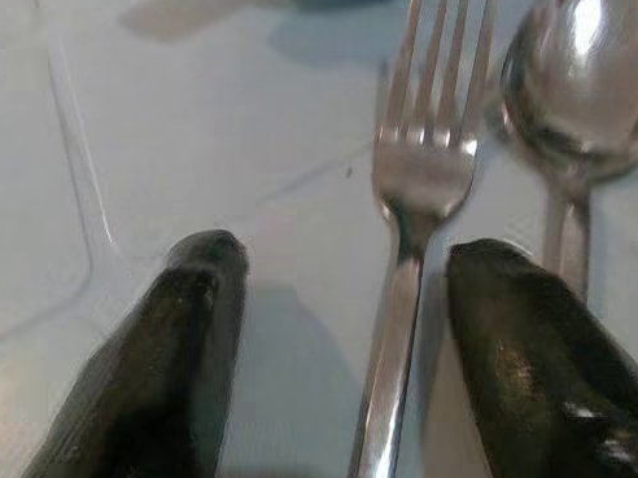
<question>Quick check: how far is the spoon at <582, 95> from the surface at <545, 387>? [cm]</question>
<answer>8.2 centimeters</answer>
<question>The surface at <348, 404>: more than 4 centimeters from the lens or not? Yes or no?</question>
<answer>yes</answer>
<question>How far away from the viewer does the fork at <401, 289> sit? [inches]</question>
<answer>4.2 inches</answer>
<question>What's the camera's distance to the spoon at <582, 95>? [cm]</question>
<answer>12.2 centimeters</answer>
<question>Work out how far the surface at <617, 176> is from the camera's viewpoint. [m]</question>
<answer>0.122 meters</answer>
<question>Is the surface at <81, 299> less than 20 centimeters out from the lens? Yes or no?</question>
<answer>yes</answer>
